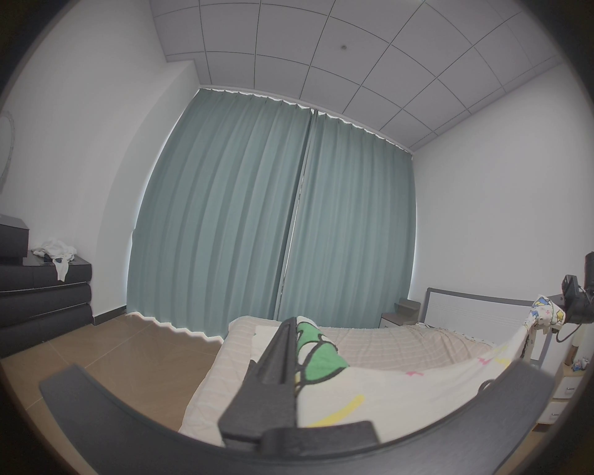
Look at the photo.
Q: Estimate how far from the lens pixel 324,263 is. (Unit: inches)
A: approximately 63.8 in
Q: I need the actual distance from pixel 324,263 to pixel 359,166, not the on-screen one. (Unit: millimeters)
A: approximately 1289 mm
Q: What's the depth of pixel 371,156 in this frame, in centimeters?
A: approximately 190.4 cm
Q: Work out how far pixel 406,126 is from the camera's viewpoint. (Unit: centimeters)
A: approximately 166.3 cm
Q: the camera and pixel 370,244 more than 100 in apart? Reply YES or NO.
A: NO
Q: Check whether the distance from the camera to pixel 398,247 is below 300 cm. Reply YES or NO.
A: YES
